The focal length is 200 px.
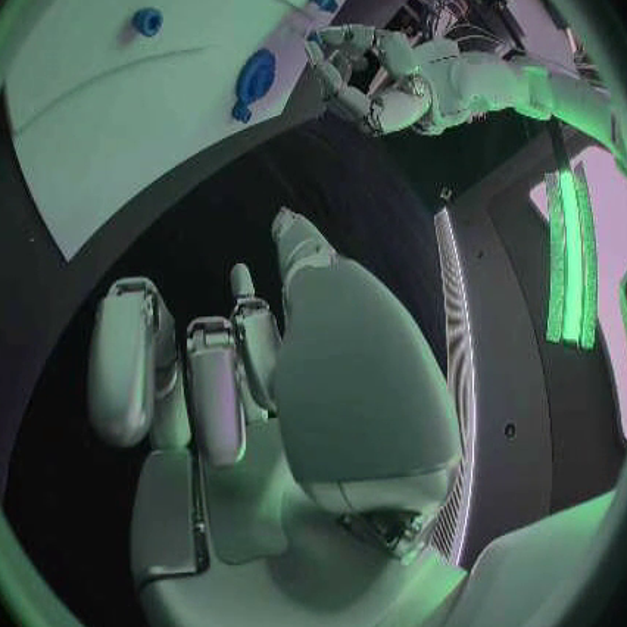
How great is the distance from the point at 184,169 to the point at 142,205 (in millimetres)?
67

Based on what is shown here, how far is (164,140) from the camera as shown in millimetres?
124

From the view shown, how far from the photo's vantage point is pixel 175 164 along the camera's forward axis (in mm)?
165

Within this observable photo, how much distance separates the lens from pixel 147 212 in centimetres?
17.2

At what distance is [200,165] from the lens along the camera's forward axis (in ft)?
0.71

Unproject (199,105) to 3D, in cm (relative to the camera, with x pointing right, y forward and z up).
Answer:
(-11.2, 13.2, 16.7)

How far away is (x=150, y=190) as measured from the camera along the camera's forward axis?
0.503 ft

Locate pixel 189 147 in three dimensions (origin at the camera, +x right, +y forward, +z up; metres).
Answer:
(-0.142, 0.167, 0.152)

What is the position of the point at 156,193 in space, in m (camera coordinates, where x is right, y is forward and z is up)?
(-0.181, 0.167, 0.111)

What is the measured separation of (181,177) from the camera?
0.637 ft

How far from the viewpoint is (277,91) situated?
239 mm

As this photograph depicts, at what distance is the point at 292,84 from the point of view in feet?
0.85

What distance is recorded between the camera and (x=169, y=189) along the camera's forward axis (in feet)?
0.61
